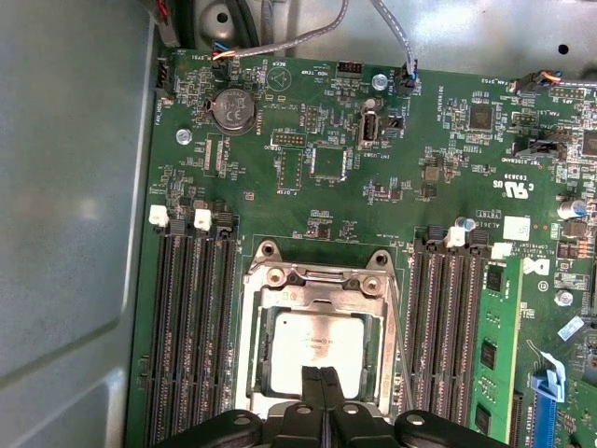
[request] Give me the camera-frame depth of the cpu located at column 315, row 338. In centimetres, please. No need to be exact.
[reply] 17
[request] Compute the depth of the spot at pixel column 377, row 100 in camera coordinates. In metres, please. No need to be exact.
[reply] 0.18
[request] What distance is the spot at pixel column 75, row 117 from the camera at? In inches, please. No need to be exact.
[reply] 5
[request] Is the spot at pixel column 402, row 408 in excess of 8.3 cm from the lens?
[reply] Yep
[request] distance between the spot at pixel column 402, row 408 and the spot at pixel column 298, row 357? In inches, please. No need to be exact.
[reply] 2
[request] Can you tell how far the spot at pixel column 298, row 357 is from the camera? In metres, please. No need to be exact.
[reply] 0.17
